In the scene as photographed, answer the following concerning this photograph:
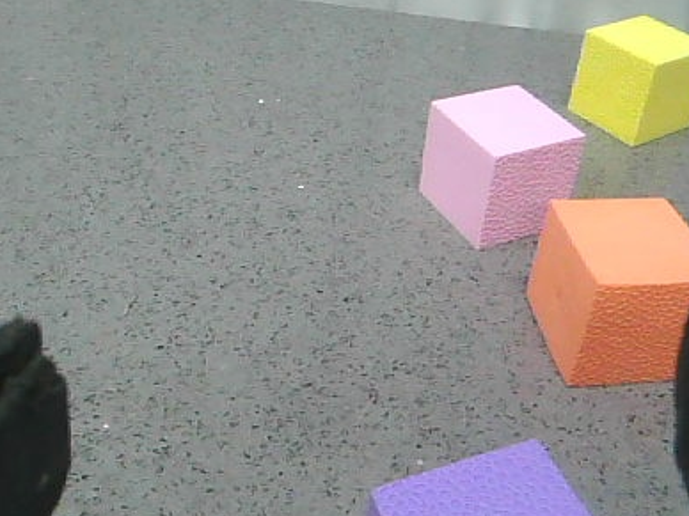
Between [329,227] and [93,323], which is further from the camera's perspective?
[329,227]

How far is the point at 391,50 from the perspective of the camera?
656 millimetres

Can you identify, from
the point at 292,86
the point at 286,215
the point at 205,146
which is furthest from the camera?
the point at 292,86

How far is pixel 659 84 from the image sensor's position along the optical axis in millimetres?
537

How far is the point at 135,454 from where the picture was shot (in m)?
0.347

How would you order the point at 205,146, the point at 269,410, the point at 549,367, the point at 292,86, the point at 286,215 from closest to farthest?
the point at 269,410 → the point at 549,367 → the point at 286,215 → the point at 205,146 → the point at 292,86

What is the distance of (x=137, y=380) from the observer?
0.377m

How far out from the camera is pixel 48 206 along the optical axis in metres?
0.469

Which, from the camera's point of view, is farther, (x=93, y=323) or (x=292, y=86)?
(x=292, y=86)

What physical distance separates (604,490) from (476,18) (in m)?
0.472

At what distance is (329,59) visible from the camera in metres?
0.634

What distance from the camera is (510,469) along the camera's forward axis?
0.907 ft

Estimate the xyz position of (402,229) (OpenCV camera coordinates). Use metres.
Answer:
(0.032, -0.015, 0.474)

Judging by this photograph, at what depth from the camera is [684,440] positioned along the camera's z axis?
10.0 centimetres

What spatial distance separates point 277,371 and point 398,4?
1.401 feet

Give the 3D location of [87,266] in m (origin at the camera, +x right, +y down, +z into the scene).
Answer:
(-0.124, 0.004, 0.432)

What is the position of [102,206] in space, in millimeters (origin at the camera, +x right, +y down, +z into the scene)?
(-129, -28, 472)

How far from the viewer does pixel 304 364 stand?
1.278 ft

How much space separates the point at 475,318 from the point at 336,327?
6.7cm

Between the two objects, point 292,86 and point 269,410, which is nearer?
point 269,410

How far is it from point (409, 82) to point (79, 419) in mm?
353

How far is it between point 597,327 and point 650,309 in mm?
23

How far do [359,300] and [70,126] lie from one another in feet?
0.750
